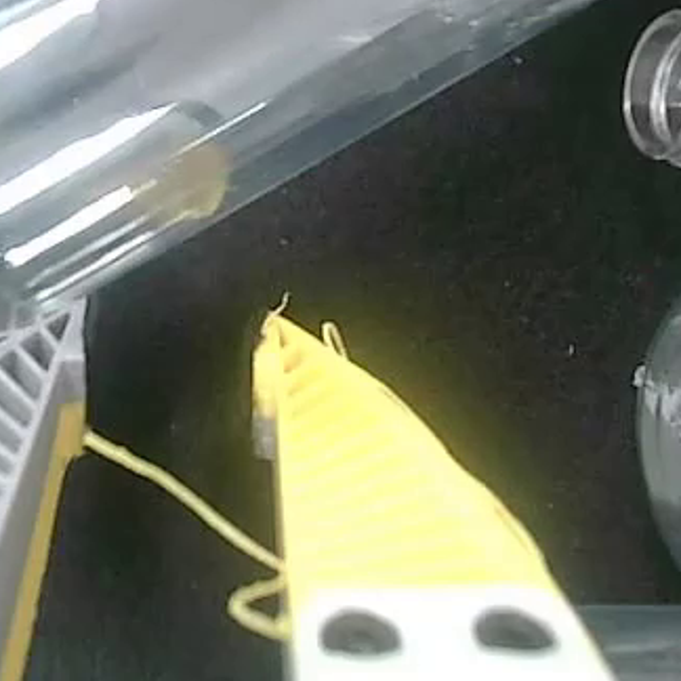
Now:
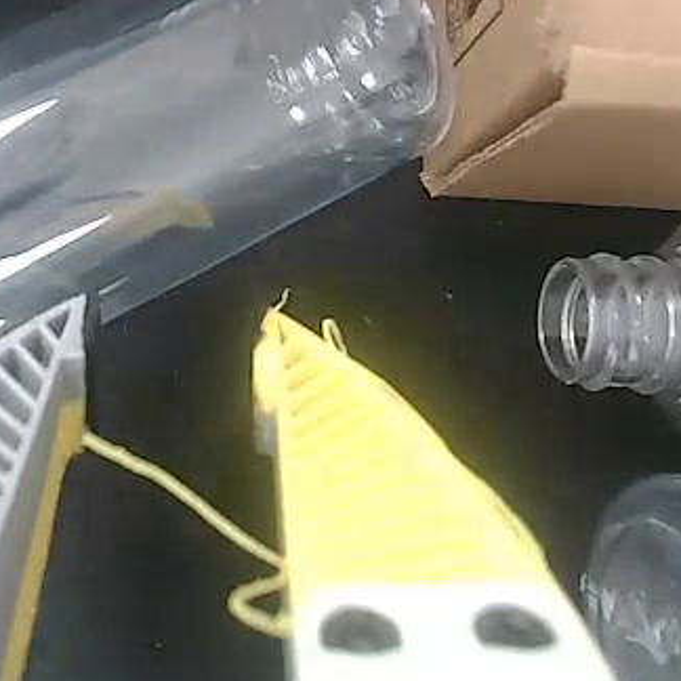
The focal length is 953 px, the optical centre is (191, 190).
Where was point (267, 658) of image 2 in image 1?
hidden
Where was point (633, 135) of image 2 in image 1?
out of view
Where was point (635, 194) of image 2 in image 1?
out of view
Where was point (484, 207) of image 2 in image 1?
out of view
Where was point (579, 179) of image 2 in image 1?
out of view
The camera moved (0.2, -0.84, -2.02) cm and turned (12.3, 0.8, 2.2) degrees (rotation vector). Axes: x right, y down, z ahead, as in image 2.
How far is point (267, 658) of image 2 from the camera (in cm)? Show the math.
Same point in image 1: hidden, so can't triangulate
Estimated depth ≈ 14.2 cm
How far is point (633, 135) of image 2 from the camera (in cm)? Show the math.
Same point in image 1: out of view, so can't triangulate
Estimated depth ≈ 12.2 cm
